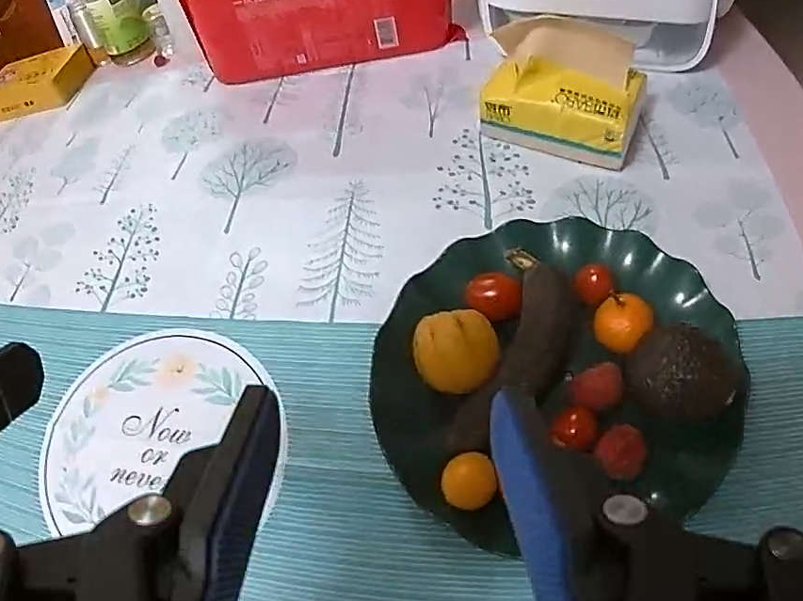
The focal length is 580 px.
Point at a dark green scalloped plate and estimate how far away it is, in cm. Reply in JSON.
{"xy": [694, 482], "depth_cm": 27.3}
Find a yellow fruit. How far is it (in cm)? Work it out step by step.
Position in the image: (456, 351)
Edges: (414, 363), (498, 342)
Apparent size = sqrt((498 - 414)^2 + (363 - 342)^2) = 87 px
Actual size: about 5.1 cm
Depth = focal length * actual size / apparent size = 580 * 5.1 / 87 = 34.0 cm
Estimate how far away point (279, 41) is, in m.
0.597
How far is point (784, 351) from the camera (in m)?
0.330
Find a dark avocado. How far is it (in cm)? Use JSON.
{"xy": [682, 371], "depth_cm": 28.6}
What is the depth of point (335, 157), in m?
0.529
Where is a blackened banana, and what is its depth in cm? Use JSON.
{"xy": [534, 346], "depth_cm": 33.1}
